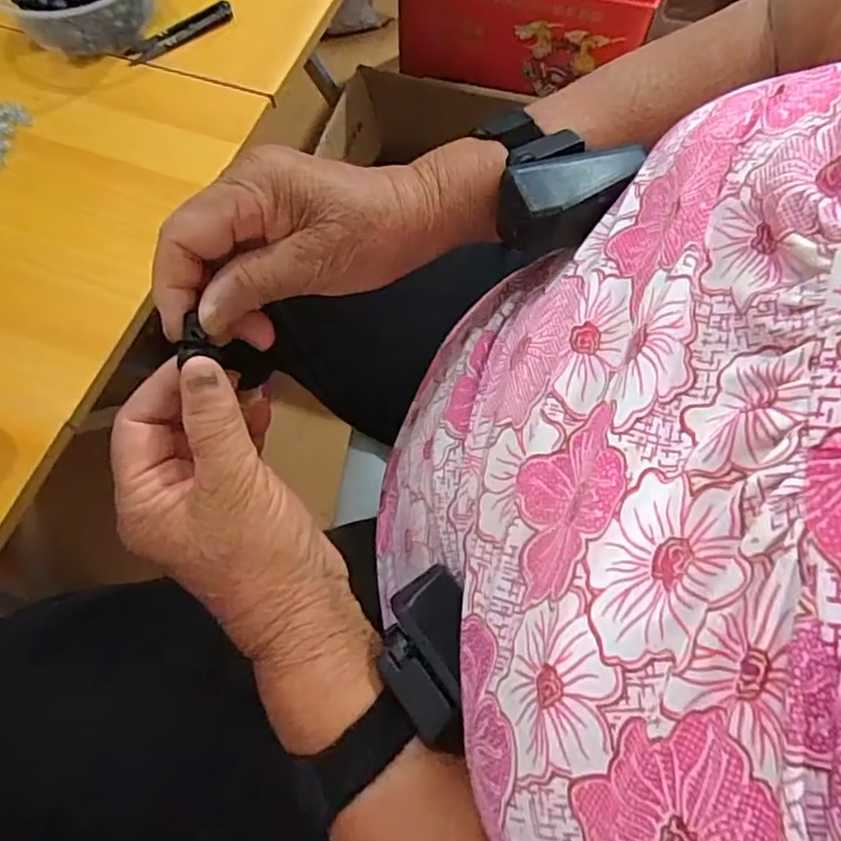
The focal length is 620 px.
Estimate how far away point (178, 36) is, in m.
0.53
